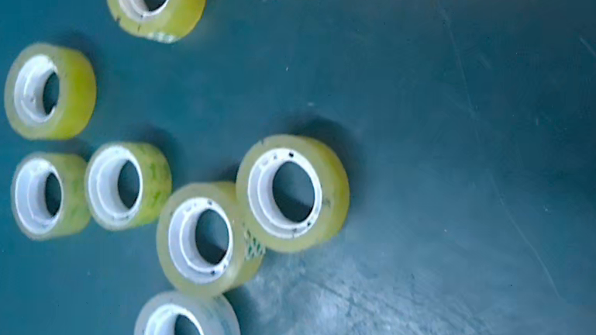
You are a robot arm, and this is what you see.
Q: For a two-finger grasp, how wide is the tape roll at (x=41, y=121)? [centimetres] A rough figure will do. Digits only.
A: 5
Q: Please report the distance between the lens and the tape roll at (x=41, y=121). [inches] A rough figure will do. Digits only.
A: 11
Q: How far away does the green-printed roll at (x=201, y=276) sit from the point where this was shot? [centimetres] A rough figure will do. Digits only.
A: 24
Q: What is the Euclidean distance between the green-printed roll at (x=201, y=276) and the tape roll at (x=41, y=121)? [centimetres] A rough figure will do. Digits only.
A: 13
